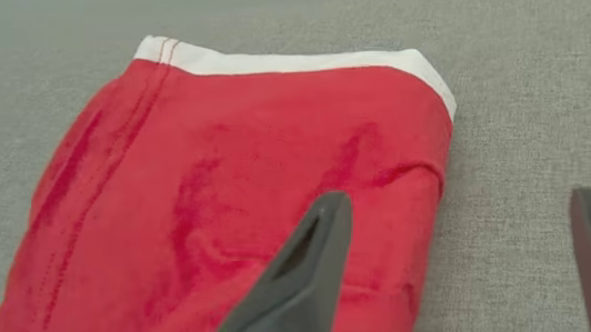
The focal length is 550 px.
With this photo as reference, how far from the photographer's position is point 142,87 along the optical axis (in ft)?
0.886

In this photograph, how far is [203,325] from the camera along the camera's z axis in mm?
198

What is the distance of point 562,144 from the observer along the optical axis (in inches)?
8.97

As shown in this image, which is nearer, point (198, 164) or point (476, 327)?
point (476, 327)

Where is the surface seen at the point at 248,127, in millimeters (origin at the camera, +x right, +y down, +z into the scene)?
(-18, -16, 236)

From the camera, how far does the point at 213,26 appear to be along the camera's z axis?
16.30 inches

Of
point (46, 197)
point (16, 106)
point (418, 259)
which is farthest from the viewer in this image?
point (16, 106)

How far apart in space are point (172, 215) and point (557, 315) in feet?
0.488

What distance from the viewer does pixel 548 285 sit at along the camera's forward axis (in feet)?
0.632

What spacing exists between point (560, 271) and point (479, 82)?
11.5 cm

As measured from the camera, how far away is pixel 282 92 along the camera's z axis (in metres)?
0.241

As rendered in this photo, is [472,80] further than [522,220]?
Yes

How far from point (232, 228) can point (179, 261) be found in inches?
0.86

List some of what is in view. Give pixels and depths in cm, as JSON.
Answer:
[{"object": "red garment", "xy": [218, 242], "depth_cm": 22.1}]

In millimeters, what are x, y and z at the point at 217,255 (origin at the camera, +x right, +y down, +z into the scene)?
(-28, 34, 219)

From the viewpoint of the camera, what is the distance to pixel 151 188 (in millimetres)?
234

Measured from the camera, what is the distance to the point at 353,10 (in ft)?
1.225

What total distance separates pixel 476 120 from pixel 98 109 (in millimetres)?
168
